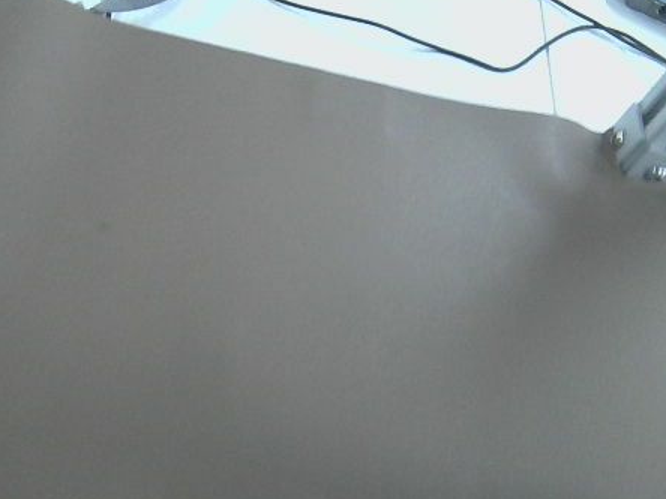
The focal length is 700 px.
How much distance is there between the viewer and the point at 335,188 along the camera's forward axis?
33.0cm

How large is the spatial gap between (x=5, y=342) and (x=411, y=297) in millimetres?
166

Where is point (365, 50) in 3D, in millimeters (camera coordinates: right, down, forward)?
(25, -154, 544)

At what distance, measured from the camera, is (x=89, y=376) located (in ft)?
0.837

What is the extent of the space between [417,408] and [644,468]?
99 mm

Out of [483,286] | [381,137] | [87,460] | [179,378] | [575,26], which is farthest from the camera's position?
[575,26]

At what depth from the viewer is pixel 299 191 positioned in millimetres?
324

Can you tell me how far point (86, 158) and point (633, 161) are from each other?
0.271m

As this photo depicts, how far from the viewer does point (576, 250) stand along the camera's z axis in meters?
0.345

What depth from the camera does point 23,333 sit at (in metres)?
0.258

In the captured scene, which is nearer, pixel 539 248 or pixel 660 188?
pixel 539 248

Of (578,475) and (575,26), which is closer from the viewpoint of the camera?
(578,475)

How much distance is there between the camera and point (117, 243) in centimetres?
28.7

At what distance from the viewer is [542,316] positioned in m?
0.320

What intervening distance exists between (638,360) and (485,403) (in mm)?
83

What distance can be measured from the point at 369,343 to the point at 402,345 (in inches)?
0.57

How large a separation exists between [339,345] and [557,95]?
1.219 feet

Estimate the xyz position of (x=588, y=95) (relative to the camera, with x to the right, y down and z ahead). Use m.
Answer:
(0.208, -0.126, 0.579)

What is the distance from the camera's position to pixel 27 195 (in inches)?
11.35

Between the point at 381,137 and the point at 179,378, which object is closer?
the point at 179,378

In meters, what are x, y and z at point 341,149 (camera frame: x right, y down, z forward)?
(0.004, -0.049, 0.343)

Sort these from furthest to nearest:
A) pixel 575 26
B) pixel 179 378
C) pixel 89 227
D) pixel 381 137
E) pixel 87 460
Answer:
pixel 575 26 → pixel 381 137 → pixel 89 227 → pixel 179 378 → pixel 87 460

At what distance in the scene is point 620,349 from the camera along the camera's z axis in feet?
1.053
